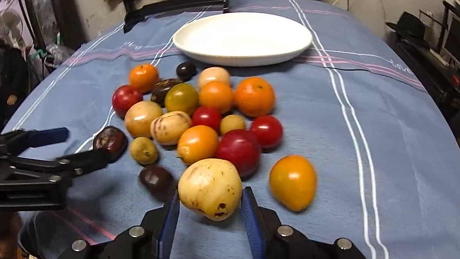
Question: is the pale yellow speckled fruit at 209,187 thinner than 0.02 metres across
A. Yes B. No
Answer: B. No

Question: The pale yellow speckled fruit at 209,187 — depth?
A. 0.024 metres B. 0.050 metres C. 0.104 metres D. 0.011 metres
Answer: C. 0.104 metres

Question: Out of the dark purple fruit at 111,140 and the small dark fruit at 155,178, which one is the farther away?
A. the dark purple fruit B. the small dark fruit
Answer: A. the dark purple fruit

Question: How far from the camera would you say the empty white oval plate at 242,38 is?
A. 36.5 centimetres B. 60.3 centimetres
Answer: A. 36.5 centimetres

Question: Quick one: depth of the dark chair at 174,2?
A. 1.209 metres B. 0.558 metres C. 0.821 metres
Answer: B. 0.558 metres

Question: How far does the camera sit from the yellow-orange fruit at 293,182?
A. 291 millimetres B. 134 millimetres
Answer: B. 134 millimetres

